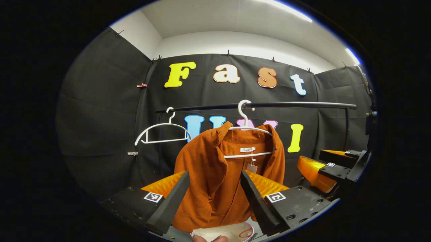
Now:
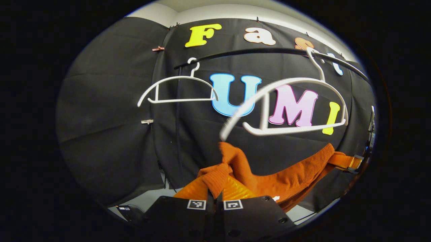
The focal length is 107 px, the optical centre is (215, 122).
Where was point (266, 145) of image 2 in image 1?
hidden
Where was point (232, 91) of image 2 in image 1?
[202, 129]
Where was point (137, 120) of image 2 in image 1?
[124, 151]
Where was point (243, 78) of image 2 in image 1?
[211, 118]
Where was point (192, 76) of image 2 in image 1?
[170, 123]
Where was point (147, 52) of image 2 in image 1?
[133, 88]
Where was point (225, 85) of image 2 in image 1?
[197, 125]
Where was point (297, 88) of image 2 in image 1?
[257, 120]
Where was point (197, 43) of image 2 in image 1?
[174, 84]
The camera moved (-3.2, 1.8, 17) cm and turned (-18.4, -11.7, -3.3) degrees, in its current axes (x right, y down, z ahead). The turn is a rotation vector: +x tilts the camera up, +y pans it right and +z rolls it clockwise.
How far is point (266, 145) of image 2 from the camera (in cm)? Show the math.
Same point in image 1: hidden, so can't triangulate
Estimated depth: about 68.9 cm
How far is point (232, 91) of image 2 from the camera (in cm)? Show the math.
Same point in image 1: (202, 129)
Lens distortion: too large to triangulate
Estimated depth: about 65.8 cm
